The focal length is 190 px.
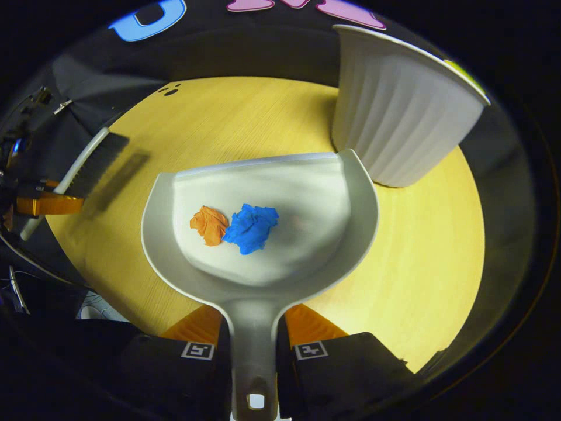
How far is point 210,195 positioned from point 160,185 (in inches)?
2.08

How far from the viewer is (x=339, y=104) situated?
19.3 centimetres

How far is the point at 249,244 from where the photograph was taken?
14.6 cm

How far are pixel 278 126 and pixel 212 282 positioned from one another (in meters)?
0.29

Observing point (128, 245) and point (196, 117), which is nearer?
point (128, 245)

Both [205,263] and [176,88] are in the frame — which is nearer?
[205,263]

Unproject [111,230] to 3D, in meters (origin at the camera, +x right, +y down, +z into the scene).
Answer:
(-0.265, 0.035, 0.204)

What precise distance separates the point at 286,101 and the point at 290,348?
17.09 inches

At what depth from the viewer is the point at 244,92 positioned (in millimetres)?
369

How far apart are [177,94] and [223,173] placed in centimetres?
51.2

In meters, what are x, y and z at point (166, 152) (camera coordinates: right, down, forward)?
(-0.200, -0.120, 0.274)

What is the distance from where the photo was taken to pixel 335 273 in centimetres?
11.3

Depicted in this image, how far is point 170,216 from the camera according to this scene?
0.15 meters

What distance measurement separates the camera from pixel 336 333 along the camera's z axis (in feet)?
0.25

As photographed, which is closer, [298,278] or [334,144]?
[298,278]

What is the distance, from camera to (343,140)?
8.71 inches

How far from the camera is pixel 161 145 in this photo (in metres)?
0.28

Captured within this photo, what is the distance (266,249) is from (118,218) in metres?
0.26

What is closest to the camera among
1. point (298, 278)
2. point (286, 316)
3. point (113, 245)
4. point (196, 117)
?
point (286, 316)

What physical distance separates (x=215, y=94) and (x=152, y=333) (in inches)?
22.44

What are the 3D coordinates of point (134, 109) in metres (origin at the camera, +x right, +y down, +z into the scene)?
(-0.483, -0.413, 0.402)

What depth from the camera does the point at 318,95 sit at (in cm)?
35.6

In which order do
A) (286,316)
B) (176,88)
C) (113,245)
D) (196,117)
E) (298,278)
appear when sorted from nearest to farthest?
(286,316) < (298,278) < (113,245) < (196,117) < (176,88)
